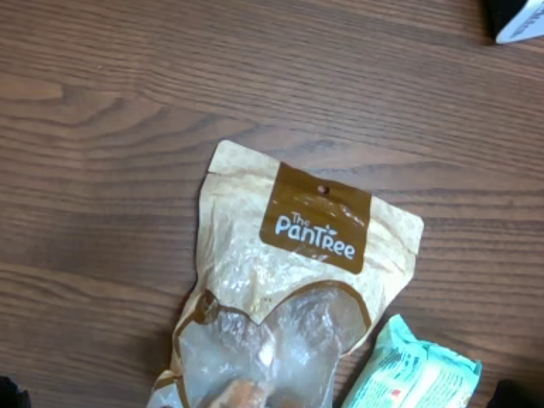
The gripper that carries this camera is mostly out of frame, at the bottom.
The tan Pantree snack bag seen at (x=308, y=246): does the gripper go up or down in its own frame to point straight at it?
Move down.
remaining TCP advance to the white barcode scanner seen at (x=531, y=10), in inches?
Something like 9.9 inches.
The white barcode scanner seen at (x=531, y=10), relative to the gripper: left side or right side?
Looks like right.
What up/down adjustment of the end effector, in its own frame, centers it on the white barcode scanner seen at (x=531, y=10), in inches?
Go 3.1 inches up.
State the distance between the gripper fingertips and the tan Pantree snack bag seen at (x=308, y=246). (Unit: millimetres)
About 197 millimetres.
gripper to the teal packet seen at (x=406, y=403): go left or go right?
For the teal packet seen at (x=406, y=403), it's right.
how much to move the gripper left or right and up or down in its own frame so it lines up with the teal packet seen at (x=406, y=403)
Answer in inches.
It's 4.2 inches right and 6.1 inches down.
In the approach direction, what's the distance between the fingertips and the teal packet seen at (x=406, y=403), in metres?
That'd be 0.154 metres.
